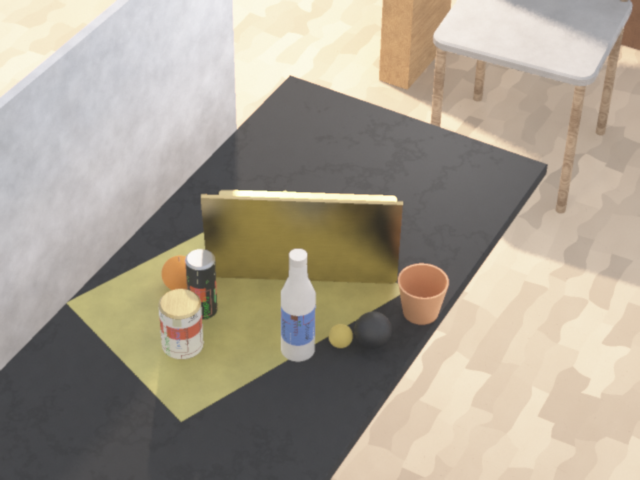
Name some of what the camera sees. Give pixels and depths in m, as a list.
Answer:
- can (181, 324): 2.598 m
- bottle (298, 310): 2.576 m

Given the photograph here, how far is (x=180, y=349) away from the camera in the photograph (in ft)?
8.66

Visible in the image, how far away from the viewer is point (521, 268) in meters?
3.95

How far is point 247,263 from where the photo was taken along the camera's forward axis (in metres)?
2.78

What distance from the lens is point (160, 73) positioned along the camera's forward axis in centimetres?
309.2

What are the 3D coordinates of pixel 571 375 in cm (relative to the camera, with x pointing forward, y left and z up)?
(366.9, -61.5, -33.2)

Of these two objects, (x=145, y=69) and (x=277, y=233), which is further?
(x=145, y=69)

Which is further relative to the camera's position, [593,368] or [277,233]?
[593,368]

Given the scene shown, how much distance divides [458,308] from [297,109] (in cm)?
87.6

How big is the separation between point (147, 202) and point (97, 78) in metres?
0.43

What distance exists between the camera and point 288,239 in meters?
2.72

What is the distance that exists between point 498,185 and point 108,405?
0.94 metres

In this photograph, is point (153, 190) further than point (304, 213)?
Yes

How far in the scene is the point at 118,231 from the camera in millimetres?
3166

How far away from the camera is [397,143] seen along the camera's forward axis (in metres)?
3.12

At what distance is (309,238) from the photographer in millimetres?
2717

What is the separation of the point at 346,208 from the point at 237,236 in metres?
0.21

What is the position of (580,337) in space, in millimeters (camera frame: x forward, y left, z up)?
(3765, -654, -245)
